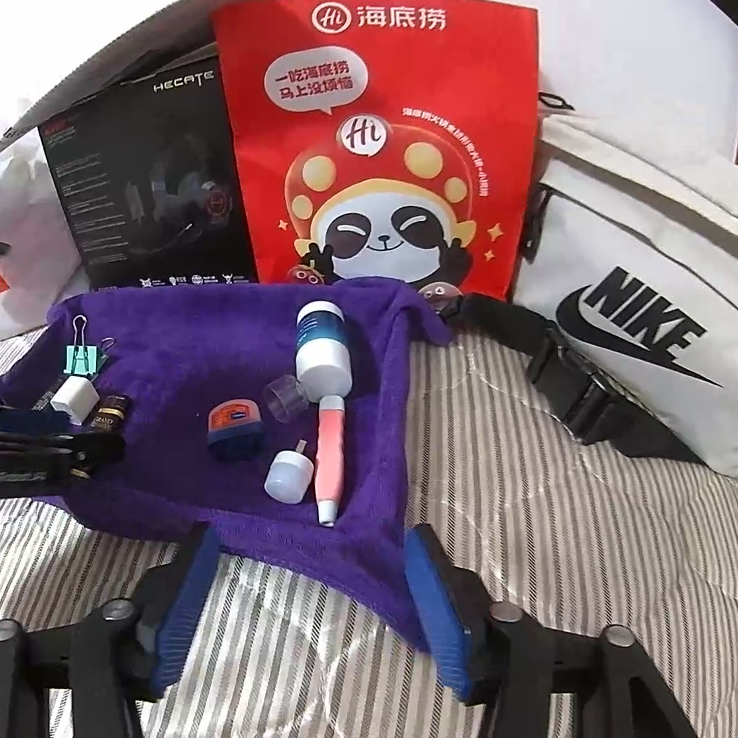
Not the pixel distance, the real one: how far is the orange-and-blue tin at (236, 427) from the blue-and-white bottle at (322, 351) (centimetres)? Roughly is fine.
7 cm

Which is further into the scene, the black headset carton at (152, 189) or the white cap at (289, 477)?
the black headset carton

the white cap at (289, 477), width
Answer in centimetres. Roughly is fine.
2 cm

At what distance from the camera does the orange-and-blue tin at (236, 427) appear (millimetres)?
242 mm

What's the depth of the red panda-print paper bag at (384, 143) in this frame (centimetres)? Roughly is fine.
24 cm

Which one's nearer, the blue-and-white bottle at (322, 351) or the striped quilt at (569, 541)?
the striped quilt

